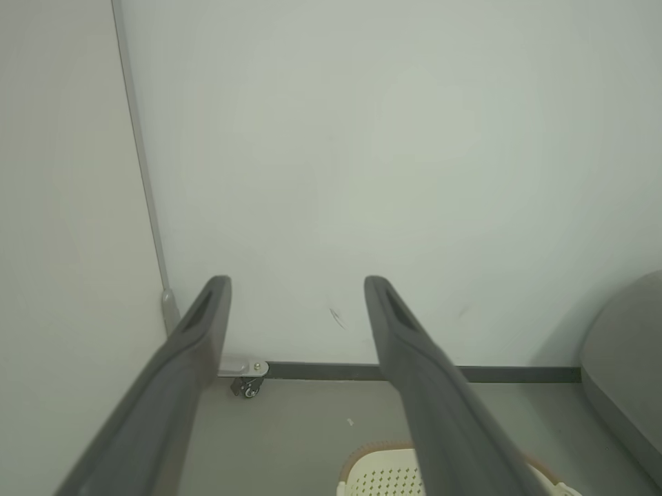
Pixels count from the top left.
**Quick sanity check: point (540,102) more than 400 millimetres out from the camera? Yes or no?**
yes

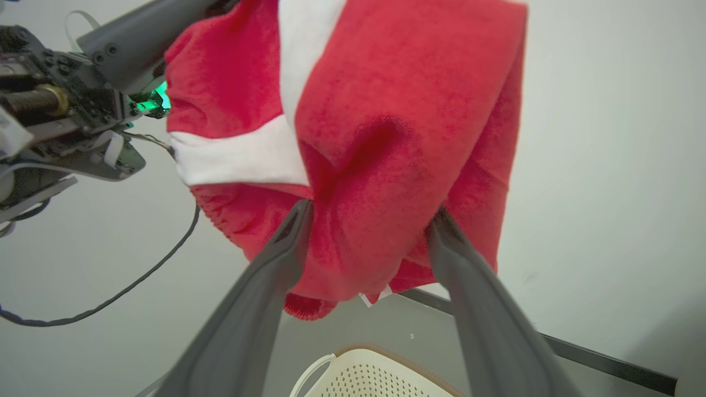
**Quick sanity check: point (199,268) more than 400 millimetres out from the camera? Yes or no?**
yes

